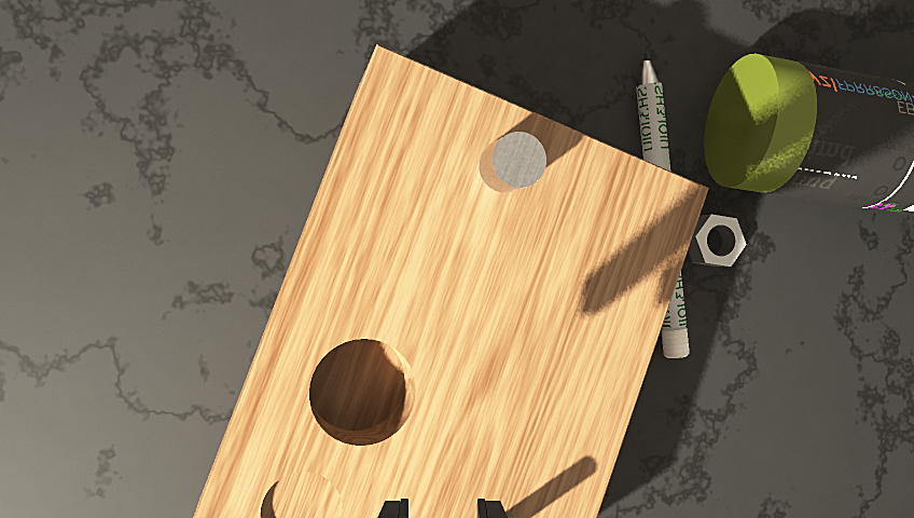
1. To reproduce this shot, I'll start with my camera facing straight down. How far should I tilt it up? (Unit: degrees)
12°
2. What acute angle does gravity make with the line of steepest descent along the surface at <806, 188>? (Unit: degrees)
22°
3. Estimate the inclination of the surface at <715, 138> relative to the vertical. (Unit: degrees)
0°
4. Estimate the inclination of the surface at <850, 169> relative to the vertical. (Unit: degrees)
50°
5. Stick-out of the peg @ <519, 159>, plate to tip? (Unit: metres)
0.016 m
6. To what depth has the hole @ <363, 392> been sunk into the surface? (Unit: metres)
0.022 m
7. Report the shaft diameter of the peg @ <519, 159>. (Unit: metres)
0.015 m
